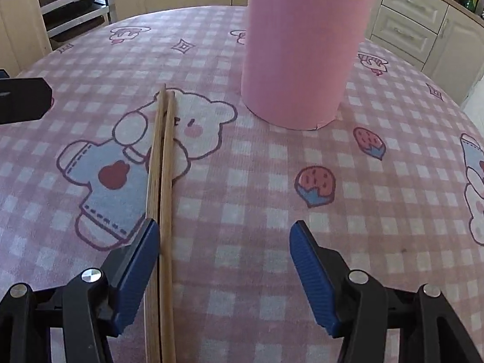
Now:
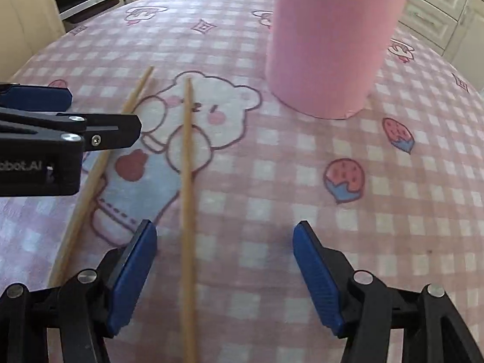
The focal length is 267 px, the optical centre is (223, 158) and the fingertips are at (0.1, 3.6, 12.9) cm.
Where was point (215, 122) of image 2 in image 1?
[192, 135]
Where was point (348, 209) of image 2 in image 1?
[319, 213]
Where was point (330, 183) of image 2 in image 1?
[302, 189]
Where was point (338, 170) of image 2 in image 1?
[310, 176]
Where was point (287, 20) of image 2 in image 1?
[258, 38]
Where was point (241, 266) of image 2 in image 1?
[217, 266]
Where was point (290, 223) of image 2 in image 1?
[264, 226]
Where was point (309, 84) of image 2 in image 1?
[281, 97]
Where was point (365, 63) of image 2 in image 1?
[334, 76]
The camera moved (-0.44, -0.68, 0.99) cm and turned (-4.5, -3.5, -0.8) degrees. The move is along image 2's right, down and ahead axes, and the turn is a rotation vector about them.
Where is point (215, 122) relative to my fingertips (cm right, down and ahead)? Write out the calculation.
Match in image 1: (192, 135)
Lens distortion: small
Corrected for the turn = (192, 135) rotated by (4.5, 3.5, 0.8) degrees = (209, 114)
Disparity in y = 114 − 122 = -8 px, too small to triangulate
Depth ≈ 16.4 cm
Right of the camera = (x − centre x) × depth ÷ focal length = (215 − 223) × 16.4 ÷ 267 = -0.5 cm
Down from the camera = (y − centre y) × depth ÷ focal length = (122 − 158) × 16.4 ÷ 267 = -2.2 cm
From the fingertips = (right, down, depth) − fingertips = (-0.5, -2.2, 16.4) − (0.1, 3.6, 12.9) = (-0.6, -5.8, 3.5) cm
Between the fingers? no
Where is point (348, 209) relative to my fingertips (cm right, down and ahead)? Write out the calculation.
Match in image 1: (319, 213)
Lens distortion: too large to triangulate
Depth ≈ 13.0 cm
Right of the camera ≈ 6.7 cm
Down from the camera ≈ 2.8 cm
From the fingertips = (right, down, depth) − fingertips = (6.7, 2.8, 13.0) − (0.1, 3.6, 12.9) = (6.6, -0.8, 0.1) cm
Between the fingers? no
